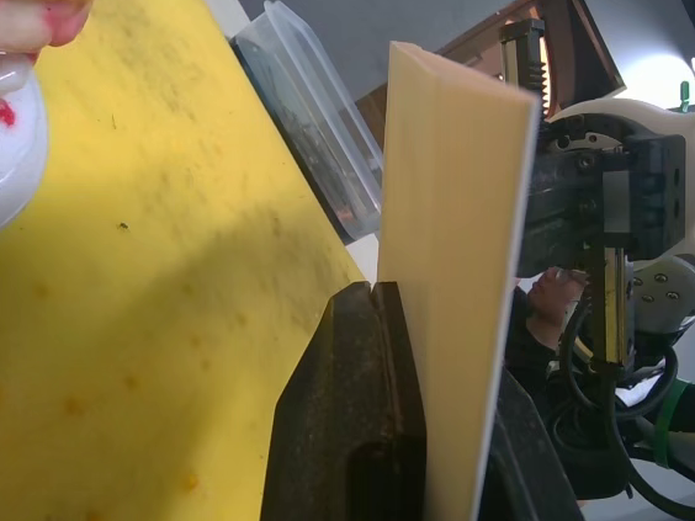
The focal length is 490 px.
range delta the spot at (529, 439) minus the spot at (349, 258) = -30.8 cm.
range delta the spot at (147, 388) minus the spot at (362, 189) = -25.5 cm.
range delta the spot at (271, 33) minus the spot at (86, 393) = 25.9 cm.
